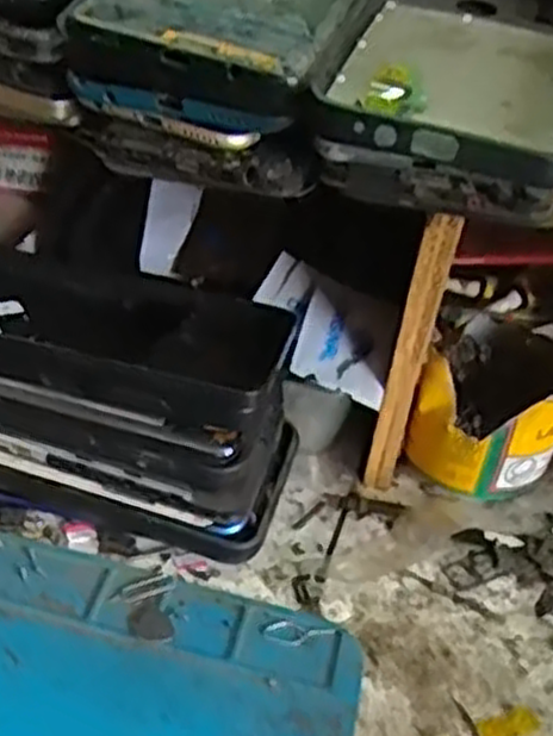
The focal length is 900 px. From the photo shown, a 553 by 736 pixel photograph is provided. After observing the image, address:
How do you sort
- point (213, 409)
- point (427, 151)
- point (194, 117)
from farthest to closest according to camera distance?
point (213, 409) > point (194, 117) > point (427, 151)

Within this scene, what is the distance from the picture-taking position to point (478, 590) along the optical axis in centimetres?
36.6

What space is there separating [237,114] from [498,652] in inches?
8.45

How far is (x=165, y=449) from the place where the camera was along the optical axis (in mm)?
326

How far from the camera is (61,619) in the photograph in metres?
0.32

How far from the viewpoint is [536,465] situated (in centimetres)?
39.6

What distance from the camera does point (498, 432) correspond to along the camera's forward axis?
0.38 metres

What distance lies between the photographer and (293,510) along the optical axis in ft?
1.28

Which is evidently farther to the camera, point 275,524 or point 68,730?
point 275,524

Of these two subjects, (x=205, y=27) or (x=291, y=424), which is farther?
(x=291, y=424)

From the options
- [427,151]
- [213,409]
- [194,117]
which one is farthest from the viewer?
[213,409]

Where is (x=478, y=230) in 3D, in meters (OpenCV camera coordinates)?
(0.113, -0.076, 0.538)

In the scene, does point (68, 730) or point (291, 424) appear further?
point (291, 424)

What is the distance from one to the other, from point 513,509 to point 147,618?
17.2cm

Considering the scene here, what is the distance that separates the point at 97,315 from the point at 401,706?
0.647ft

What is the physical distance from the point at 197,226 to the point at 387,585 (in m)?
0.19

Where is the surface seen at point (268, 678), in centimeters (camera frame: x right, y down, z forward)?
(-0.2, 11.1, 31.4)

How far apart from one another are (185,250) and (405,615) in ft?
0.64

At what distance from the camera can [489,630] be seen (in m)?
0.35

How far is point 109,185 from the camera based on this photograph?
449 millimetres

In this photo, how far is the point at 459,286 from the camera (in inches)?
21.61

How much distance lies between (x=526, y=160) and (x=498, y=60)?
82 millimetres

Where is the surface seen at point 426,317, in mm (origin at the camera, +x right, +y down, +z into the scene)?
(57, -19, 359)
